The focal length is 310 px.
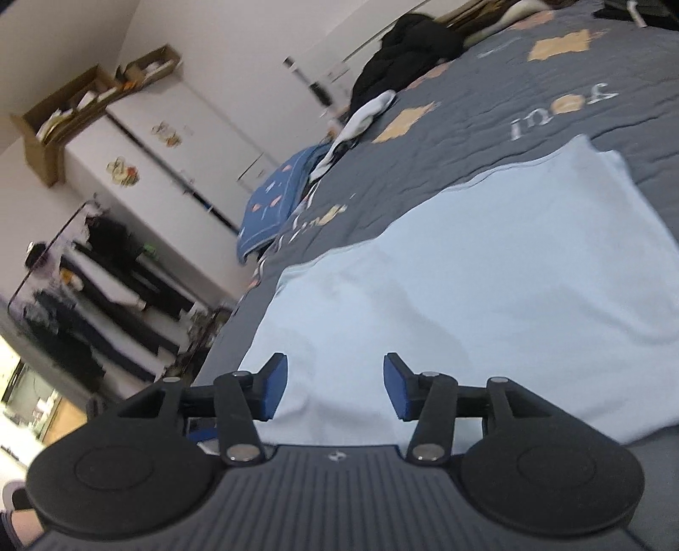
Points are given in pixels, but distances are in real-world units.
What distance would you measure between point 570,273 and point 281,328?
1.209ft

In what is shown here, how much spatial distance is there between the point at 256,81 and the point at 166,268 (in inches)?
59.88

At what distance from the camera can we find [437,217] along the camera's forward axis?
0.34 meters

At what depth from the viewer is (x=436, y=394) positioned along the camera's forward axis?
8.6 cm

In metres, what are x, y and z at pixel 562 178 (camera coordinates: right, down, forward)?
(0.221, -0.104, 0.237)

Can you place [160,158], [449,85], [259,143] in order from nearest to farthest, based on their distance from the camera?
[449,85]
[160,158]
[259,143]

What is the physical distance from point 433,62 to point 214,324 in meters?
2.11

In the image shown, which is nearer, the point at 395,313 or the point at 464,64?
the point at 395,313

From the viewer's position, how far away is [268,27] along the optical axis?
1532 mm

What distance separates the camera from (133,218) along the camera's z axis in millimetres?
1710

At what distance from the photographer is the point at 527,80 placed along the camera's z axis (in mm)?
466

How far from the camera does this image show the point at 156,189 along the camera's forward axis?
180.3 cm

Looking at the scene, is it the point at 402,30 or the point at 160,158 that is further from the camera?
the point at 160,158

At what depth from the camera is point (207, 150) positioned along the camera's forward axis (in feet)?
6.90

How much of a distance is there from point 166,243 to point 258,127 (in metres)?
1.19

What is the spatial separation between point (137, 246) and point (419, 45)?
2.01m

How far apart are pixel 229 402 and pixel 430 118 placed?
802 millimetres

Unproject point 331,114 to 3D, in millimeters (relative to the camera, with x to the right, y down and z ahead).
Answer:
(-31, -1160, 1928)

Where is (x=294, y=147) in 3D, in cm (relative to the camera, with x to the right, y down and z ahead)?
(-32.5, -109.3, 233.2)

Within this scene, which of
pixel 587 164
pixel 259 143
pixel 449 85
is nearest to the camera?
pixel 587 164

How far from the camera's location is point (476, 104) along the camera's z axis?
0.56 meters

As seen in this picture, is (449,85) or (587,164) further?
(449,85)

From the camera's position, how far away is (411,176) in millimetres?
532
